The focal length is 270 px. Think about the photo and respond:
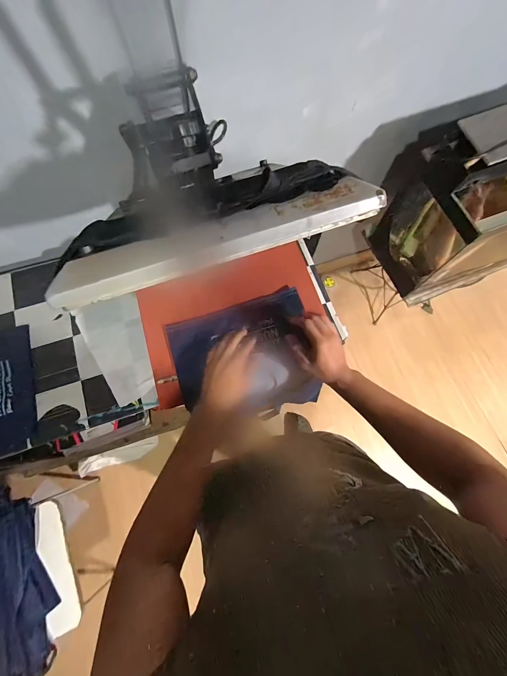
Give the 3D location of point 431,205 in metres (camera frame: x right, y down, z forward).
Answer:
(0.584, -0.435, 0.900)

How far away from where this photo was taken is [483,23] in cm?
79.4

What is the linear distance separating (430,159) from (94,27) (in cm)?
89.9

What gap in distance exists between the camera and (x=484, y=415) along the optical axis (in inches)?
60.55

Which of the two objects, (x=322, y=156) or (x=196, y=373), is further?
(x=322, y=156)

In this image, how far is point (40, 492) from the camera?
137.7 centimetres

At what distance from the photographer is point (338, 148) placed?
827 mm

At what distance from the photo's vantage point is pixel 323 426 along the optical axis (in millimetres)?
1402

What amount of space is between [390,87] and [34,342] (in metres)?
1.203

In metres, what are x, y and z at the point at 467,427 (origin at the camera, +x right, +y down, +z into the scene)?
(1.183, 0.494, 1.517)

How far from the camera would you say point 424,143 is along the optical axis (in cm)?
83.6

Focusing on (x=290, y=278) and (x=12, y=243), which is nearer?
(x=290, y=278)

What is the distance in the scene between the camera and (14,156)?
30.99 inches

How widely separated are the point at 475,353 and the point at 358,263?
880mm

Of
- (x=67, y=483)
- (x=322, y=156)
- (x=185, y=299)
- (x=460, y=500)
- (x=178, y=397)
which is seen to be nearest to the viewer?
(x=460, y=500)

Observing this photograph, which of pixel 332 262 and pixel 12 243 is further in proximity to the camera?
pixel 332 262

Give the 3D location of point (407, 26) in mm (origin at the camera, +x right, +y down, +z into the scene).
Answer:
(361, -732, 646)

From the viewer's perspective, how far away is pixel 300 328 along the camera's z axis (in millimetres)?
509

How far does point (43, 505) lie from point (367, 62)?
1653mm

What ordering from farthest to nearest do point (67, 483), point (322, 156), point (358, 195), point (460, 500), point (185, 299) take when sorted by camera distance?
point (67, 483)
point (322, 156)
point (185, 299)
point (460, 500)
point (358, 195)

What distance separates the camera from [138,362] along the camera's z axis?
2.448 ft

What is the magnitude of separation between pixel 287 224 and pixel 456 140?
2.607 ft

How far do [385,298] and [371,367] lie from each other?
45.3 centimetres
